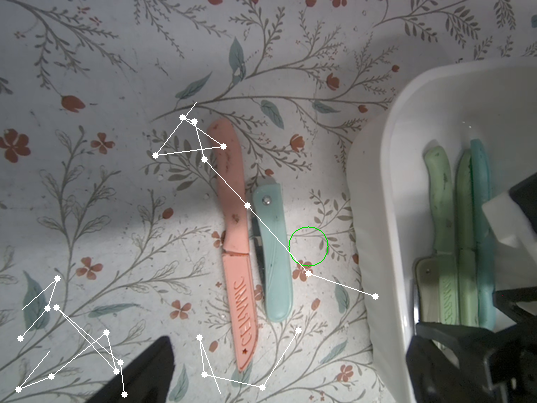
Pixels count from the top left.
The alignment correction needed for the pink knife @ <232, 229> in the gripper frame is 39 millimeters left and 4 millimeters up.
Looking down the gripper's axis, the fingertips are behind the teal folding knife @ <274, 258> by 78 millimeters.
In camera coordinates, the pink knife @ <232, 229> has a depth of 165 millimeters.
